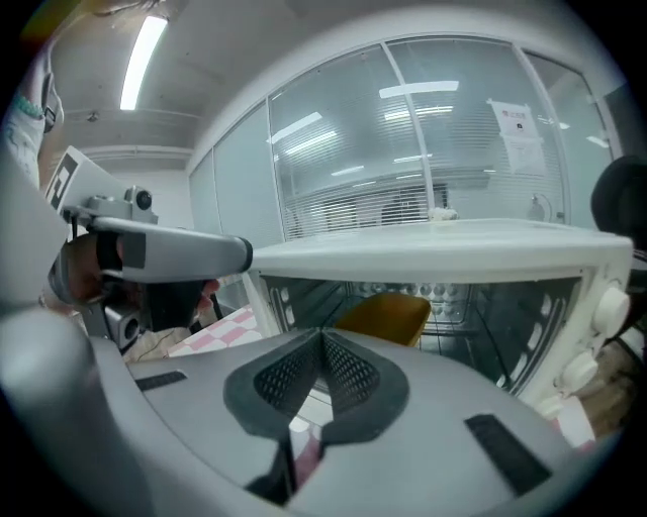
- the spot at column 263, row 275 z-depth (cm): 17.4
- distance between the microwave seen at column 455, row 242 and the spot at column 322, row 222 (cm): 101.4
- the microwave seen at column 455, row 242 vs the spot at column 322, row 222 nearer: microwave seen at column 455, row 242
- camera distance difference the spot at column 220, row 341 vs the spot at column 211, row 252 (cm): 30.7
- distance from the spot at column 394, row 156 to the spot at column 263, row 275 (cm): 94.5
- excess range of the spot at column 283, row 282 relative to the spot at column 419, row 273 (cm): 11.7
